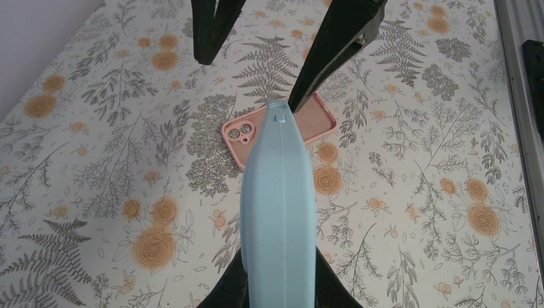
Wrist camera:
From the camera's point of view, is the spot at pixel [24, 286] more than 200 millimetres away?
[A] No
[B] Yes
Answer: [B]
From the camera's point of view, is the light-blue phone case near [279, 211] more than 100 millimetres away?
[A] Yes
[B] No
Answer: [B]
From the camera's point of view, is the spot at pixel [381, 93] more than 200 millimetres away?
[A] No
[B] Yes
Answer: [B]
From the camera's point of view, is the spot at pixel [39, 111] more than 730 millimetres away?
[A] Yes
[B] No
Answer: [B]
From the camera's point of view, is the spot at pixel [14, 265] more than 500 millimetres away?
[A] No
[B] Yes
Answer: [A]
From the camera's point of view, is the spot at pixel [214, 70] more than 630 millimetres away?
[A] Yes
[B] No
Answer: [B]
